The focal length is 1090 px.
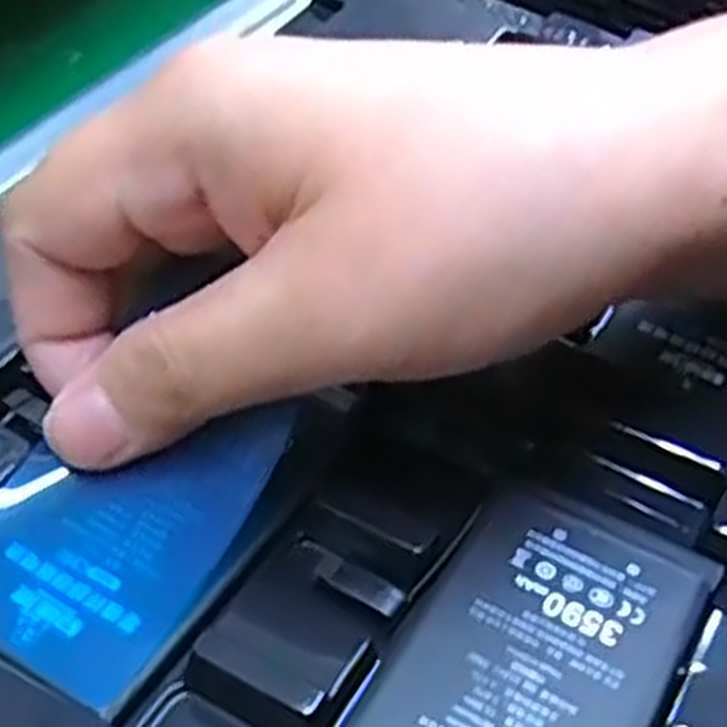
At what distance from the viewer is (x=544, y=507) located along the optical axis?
0.689 feet

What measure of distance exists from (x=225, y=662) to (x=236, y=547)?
2.1 cm

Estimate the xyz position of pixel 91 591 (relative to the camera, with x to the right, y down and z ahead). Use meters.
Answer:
(-0.047, 0.040, 0.188)

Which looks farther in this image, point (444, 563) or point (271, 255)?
point (444, 563)

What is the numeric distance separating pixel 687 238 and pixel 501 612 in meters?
0.07

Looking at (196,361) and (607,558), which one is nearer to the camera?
(196,361)

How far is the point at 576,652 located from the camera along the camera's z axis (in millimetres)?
186

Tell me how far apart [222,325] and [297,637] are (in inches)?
2.36

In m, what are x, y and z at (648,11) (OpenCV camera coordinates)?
(0.108, -0.133, 0.428)

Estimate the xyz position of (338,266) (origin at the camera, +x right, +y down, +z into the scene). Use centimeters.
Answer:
(-0.4, -1.4, 16.6)

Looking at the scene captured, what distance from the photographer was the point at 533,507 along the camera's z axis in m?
0.21

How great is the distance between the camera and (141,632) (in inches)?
7.20

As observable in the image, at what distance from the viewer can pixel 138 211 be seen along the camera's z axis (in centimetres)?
18.1

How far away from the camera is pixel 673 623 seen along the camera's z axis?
0.19 m

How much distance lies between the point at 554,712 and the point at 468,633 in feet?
0.07

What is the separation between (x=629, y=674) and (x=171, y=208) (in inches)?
4.31

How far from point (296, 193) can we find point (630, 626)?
3.74 inches

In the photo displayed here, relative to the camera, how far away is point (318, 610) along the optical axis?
197 millimetres

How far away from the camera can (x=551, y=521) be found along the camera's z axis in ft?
0.68

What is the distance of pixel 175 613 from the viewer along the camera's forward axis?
0.611ft

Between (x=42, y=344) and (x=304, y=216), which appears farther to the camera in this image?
(x=42, y=344)
